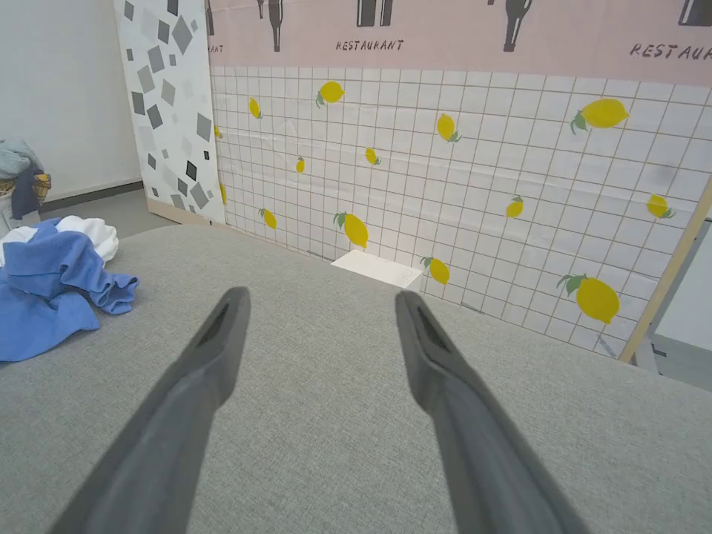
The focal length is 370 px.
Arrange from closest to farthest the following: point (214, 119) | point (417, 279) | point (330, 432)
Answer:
point (330, 432)
point (417, 279)
point (214, 119)

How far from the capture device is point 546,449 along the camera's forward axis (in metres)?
0.276

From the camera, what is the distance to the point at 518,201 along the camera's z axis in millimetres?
826

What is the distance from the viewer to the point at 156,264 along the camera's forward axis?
1.566 feet

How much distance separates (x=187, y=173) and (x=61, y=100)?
76.3 cm

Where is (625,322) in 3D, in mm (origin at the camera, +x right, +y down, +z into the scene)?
(548, 113, 806)

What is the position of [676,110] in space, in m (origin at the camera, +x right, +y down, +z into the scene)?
(0.534, -0.261, 0.654)

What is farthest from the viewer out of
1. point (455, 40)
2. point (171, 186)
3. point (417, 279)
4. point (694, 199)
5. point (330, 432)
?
point (171, 186)

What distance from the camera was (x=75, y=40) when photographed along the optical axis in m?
1.416

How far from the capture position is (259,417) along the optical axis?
271 mm

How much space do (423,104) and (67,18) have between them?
5.321 ft

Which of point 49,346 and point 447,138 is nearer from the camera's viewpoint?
point 49,346

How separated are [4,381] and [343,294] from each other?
13.63 inches

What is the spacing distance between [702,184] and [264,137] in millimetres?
1004

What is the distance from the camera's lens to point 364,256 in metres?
1.055

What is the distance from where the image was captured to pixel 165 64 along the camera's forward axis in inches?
46.83

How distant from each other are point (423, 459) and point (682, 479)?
17.9 cm

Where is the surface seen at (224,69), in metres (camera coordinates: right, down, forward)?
(-0.403, -0.611, 1.077)

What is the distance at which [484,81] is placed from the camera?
775 mm

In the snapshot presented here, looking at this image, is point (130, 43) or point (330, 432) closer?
point (330, 432)

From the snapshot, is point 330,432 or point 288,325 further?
point 288,325

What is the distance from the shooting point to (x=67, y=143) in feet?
5.005

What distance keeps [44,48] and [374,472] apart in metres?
2.002
